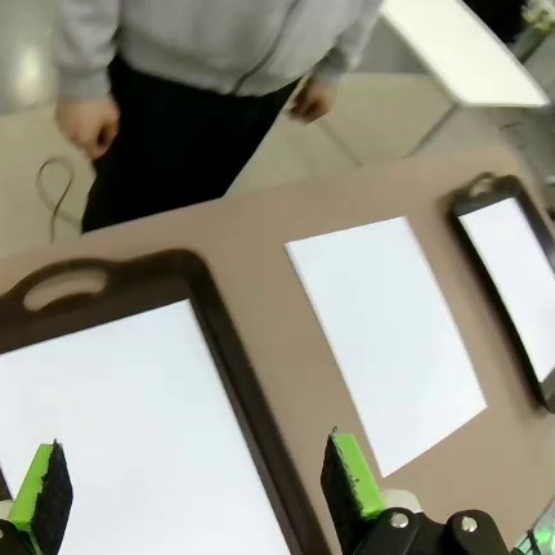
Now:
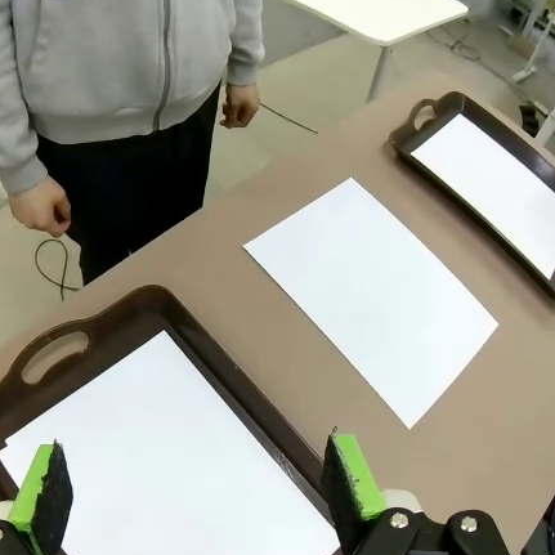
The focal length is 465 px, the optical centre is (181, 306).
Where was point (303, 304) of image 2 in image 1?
[325, 323]
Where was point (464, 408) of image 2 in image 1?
[434, 475]
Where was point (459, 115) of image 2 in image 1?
[510, 199]
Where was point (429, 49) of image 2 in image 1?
[484, 121]
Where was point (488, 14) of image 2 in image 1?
[547, 112]
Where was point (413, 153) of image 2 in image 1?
[462, 218]
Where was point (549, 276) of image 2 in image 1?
[541, 379]
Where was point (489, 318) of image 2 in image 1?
[480, 398]
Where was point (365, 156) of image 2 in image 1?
[420, 202]
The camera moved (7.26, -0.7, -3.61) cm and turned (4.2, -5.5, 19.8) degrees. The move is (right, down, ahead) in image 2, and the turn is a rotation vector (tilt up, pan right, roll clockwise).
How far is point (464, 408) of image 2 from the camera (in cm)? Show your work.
Same point in image 1: (434, 475)
Lens distortion: too large to triangulate
Estimated depth ≈ 46.9 cm
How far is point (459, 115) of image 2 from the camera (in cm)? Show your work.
Same point in image 1: (510, 199)
Lens distortion: too large to triangulate
Estimated depth ≈ 69.8 cm
